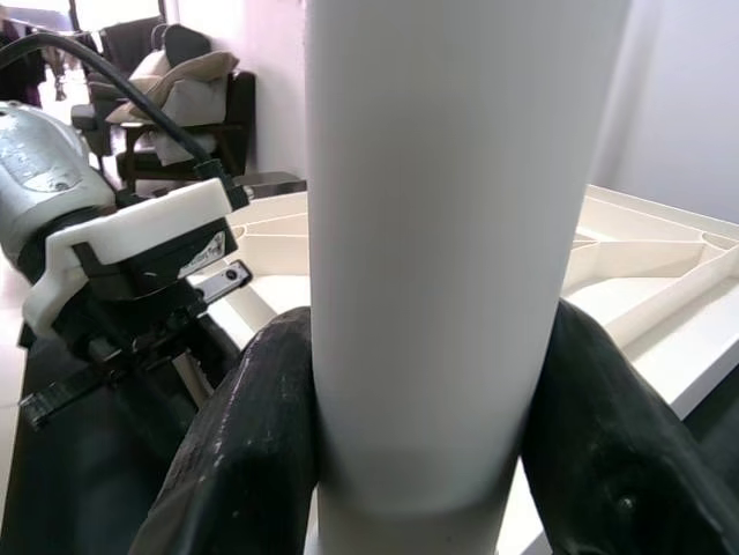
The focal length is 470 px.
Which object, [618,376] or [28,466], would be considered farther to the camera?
[28,466]

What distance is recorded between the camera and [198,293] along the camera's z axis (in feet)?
0.695

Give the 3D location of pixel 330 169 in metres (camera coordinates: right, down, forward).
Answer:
(-0.005, -0.012, 0.057)

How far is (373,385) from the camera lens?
61 mm

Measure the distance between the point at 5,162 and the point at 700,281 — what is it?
16.52 inches

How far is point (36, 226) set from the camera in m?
0.189

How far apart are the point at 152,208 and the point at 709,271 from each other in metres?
0.375

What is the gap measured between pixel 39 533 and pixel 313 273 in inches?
8.19

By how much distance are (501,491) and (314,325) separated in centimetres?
3.9

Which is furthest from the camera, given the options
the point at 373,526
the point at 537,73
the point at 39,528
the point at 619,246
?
the point at 619,246

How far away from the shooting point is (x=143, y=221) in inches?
5.37

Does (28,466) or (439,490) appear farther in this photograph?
(28,466)

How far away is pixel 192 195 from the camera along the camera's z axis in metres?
0.145

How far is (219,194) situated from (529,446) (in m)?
0.122

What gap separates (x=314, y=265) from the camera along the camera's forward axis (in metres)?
0.063

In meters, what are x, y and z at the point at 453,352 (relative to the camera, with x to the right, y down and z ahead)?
(0.010, 0.010, 0.058)

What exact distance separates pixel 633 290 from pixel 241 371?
362mm

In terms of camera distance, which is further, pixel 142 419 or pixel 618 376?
pixel 142 419

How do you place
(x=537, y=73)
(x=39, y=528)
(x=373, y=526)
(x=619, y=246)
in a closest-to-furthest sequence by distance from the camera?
(x=537, y=73) < (x=373, y=526) < (x=39, y=528) < (x=619, y=246)

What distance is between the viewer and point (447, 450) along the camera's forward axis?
0.063 metres

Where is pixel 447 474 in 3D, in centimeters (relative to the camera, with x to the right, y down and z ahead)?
(1.1, 2.9, 6.5)

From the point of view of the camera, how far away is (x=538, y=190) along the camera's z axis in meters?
0.055

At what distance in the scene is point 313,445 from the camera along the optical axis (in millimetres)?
68
